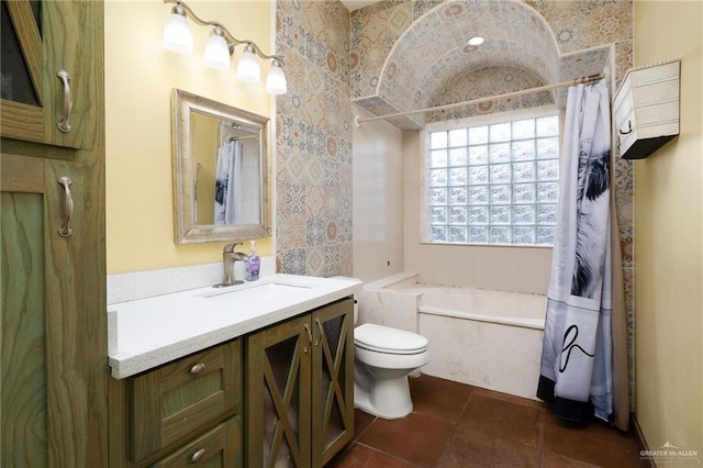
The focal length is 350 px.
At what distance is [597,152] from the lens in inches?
79.9

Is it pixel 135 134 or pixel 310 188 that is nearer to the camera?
pixel 135 134

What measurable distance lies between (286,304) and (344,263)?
1411mm

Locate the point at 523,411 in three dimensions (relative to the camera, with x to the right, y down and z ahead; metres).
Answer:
(1.04, 1.07, 2.14)

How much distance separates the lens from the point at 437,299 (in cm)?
334

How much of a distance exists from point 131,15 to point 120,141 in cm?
49

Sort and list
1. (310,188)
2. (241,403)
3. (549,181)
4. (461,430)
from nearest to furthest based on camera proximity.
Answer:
(241,403) < (461,430) < (310,188) < (549,181)

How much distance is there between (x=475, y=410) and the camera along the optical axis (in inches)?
84.8

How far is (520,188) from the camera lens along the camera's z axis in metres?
3.27

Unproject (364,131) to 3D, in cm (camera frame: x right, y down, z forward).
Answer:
(11, -87, 300)

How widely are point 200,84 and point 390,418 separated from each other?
2046mm

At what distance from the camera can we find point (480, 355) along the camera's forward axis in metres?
2.44

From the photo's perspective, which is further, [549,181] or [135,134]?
[549,181]

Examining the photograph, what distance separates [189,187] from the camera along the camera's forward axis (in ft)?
5.26

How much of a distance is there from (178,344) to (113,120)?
37.4 inches

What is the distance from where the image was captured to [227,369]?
1.07m

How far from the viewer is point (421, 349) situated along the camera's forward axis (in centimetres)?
201

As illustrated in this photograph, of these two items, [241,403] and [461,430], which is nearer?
[241,403]

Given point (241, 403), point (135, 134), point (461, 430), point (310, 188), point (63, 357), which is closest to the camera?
point (63, 357)

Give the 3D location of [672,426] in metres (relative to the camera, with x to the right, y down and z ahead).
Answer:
(1.23, 0.74, 1.36)

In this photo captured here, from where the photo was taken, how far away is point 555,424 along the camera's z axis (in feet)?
6.59

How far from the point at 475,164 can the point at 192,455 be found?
3272 mm

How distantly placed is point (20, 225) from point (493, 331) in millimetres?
2436
